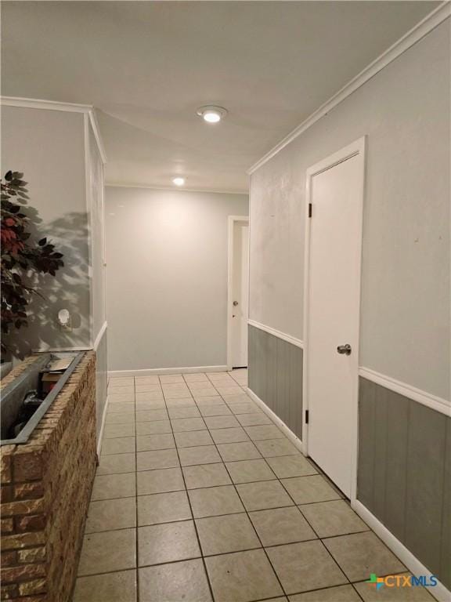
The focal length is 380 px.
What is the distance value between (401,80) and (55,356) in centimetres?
254

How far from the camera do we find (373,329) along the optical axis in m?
2.06

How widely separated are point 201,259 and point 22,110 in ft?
9.81

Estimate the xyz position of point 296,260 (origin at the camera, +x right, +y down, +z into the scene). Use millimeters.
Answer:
(572, -325, 3066)

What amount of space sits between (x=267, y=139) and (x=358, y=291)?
171cm

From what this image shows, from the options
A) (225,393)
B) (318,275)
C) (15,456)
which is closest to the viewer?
(15,456)

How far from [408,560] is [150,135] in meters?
3.26

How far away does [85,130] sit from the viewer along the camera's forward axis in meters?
2.55

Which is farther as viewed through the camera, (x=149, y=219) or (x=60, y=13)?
(x=149, y=219)

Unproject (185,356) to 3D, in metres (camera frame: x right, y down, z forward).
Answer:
(-0.54, 0.76, 5.23)

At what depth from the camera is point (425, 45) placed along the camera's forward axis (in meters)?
1.69

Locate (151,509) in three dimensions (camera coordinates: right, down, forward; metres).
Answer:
(-0.44, 1.24, 2.26)

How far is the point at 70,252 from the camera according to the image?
2.58 metres

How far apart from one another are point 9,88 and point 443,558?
3.34m

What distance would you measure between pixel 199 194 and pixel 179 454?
3.43m

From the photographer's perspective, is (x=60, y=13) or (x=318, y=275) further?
(x=318, y=275)

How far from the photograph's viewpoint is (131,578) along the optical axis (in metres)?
1.75

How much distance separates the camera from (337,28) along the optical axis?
1.72 m

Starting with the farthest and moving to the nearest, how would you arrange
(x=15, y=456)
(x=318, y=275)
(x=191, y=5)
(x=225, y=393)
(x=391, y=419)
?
(x=225, y=393) → (x=318, y=275) → (x=391, y=419) → (x=191, y=5) → (x=15, y=456)

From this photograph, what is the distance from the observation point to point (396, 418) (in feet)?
6.19

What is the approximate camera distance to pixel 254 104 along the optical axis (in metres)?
2.53

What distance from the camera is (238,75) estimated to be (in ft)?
7.04
